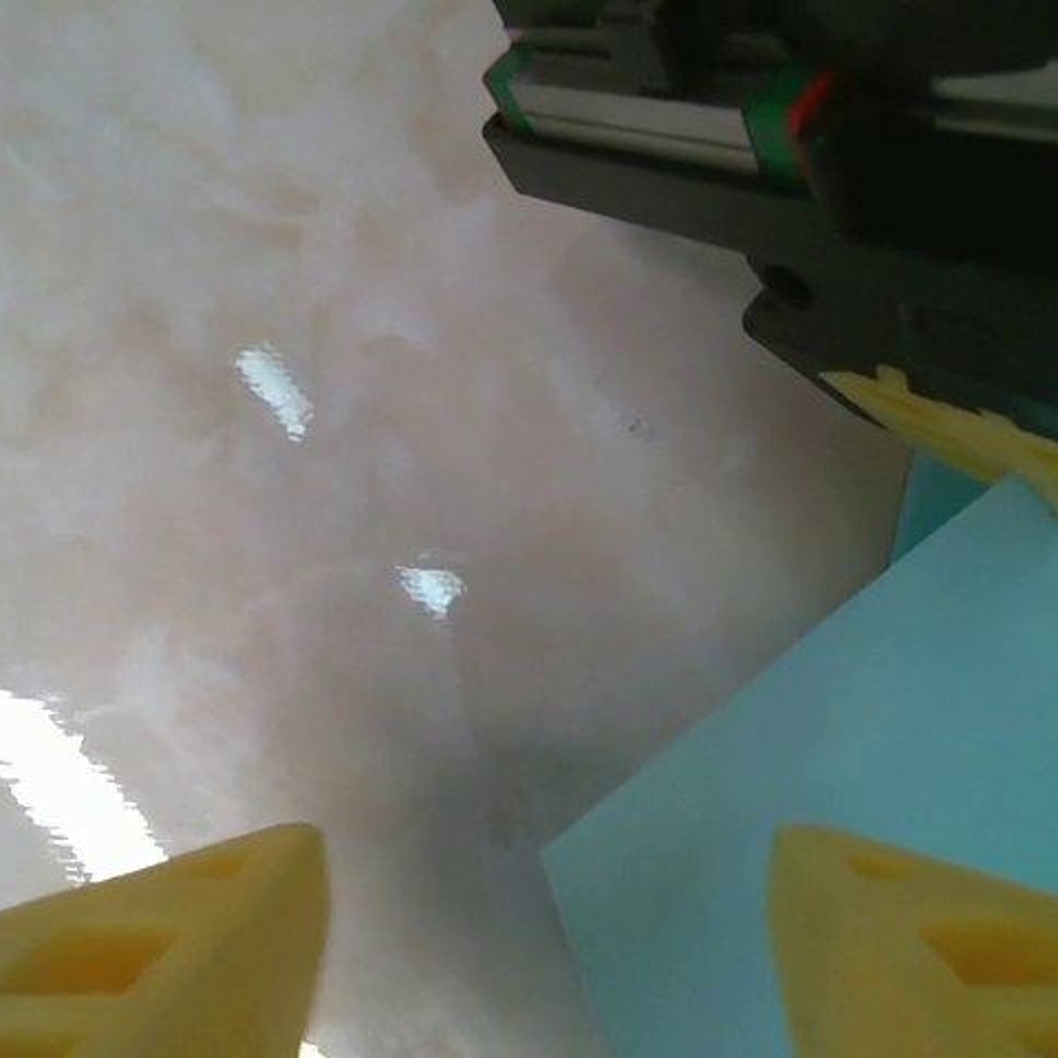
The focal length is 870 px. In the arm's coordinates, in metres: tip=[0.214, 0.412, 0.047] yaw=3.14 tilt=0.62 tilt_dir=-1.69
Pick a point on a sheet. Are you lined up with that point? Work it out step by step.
Sheet: at (942, 750)
Spot straight below the gripper: (528, 813)
Gap right in the picture ~ 0.064 m
Gap up in the picture ~ 0.008 m
Picture right, in the arm's axes = (cos(yaw), sin(yaw)) = (cos(3.14), sin(3.14)) = (-1.000, 0.002)
Picture up, in the arm's axes = (-sin(yaw), cos(yaw)) = (-0.002, -1.000)
Move = gap right * picture right + gap up * picture up = 0.064 * (-1.000, 0.002) + 0.008 * (-0.002, -1.000) = (-0.064, -0.008) m
Target = tip + move = (0.214, 0.412) + (-0.064, -0.008) = (0.150, 0.404) m
Distance to move = sqrt((-0.064)**2 + (-0.008)**2) = 0.064 m
Lined up (within 0.02 m)? 0.064 >= 0.02, so no
